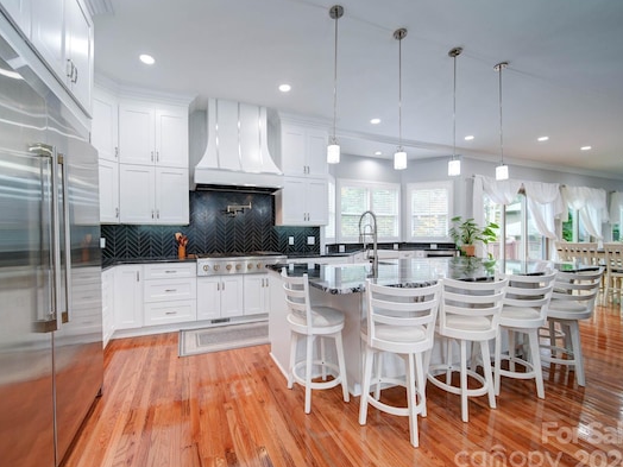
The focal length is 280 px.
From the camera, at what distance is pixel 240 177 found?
11.8ft

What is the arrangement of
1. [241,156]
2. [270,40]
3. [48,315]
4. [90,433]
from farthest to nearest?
[241,156], [270,40], [90,433], [48,315]

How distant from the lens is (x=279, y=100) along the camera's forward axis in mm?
3611

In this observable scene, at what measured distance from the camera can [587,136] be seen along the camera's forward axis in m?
5.47

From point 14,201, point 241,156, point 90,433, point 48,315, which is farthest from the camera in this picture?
point 241,156

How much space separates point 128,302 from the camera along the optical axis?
2944 millimetres

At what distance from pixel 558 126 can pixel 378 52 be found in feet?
12.9

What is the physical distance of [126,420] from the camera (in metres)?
1.65

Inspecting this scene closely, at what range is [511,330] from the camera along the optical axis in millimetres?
2407

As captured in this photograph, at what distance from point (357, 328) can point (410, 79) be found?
9.13 feet

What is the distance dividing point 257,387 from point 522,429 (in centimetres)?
169

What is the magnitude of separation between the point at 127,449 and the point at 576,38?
455 cm

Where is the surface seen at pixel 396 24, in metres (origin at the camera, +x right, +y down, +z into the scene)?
(0.66, -1.69, 2.38)

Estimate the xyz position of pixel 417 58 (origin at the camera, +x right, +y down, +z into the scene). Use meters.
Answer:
(1.00, -1.70, 2.88)

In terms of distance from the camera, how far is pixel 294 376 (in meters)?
1.99

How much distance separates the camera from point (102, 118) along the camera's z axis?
114 inches

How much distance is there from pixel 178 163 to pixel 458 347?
3.54 metres

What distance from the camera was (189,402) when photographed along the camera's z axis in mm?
1870

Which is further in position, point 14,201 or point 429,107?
point 429,107

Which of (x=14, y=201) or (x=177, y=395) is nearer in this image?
(x=14, y=201)

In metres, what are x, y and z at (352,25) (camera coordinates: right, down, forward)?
(0.31, -1.69, 2.35)

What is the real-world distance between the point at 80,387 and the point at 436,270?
8.47 feet

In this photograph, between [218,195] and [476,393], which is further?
[218,195]
